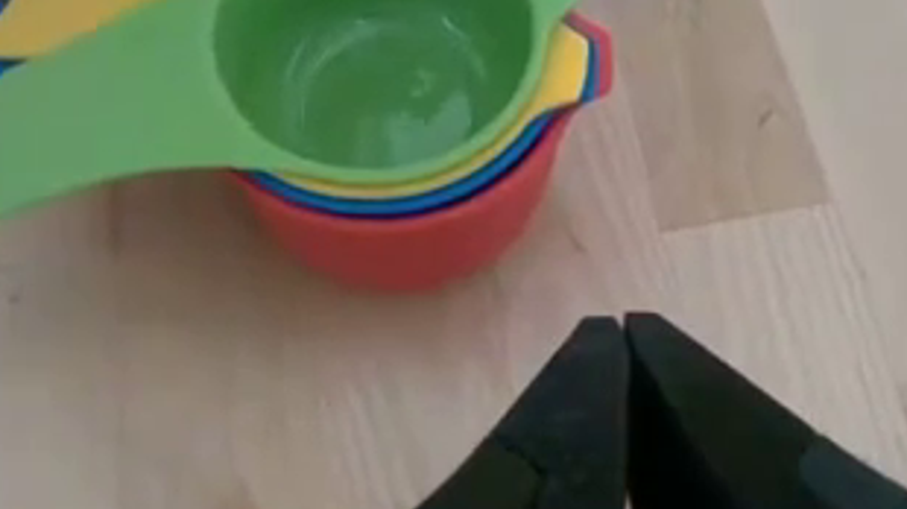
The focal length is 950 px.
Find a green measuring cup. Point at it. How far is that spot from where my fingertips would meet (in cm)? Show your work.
Where the fingertips would meet: at (615, 352), depth ≈ 10.9 cm
Green measuring cup: at (332, 62), depth ≈ 22.2 cm
Forward = object depth − fingertip depth = 22.2 − 10.9 = 11.3 cm
Right of the fingertips ≈ -5.5 cm
Down from the fingertips ≈ -4.8 cm
Straight-line distance = √(forward² + right² + down²) = √(11.3² + (-5.5)² + (-4.8)²) = 13.5 cm
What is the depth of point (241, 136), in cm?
18.6
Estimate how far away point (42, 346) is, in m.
0.230
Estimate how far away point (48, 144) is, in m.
0.187
